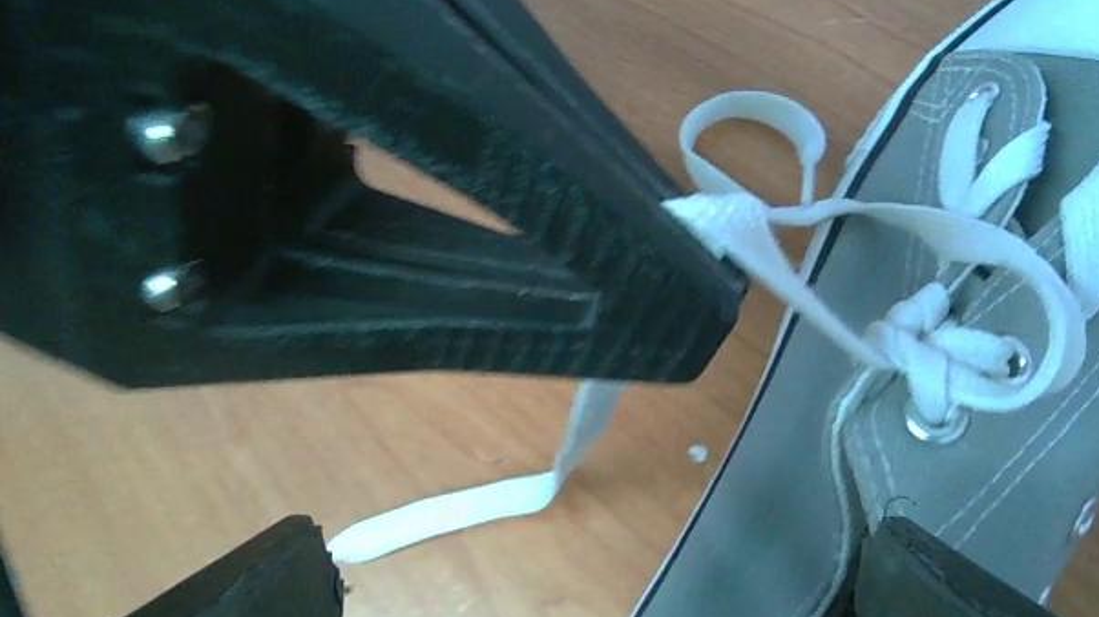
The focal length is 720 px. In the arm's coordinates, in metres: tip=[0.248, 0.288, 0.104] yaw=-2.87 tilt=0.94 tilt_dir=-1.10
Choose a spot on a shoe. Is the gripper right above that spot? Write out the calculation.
Shoe: pixel (992, 232)
Spot straight below the gripper: (664, 594)
Gap right in the picture ≈ 0.065 m
Gap up in the picture ≈ 0.055 m
Picture right, in the arm's axes = (cos(yaw), sin(yaw)) = (cos(-2.87), sin(-2.87)) = (-0.963, -0.268)
Picture up, in the arm's axes = (-sin(yaw), cos(yaw)) = (0.268, -0.963)
Move = gap right * picture right + gap up * picture up = 0.065 * (-0.963, -0.268) + 0.055 * (0.268, -0.963) = (-0.048, -0.070) m
Target = tip + move = (0.248, 0.288) + (-0.048, -0.070) = (0.200, 0.218) m
Length of the move = sqrt((-0.048)^2 + (-0.070)^2) = 0.085 m
Lined up (within 0.02 m)? 0.085 >= 0.02, so no
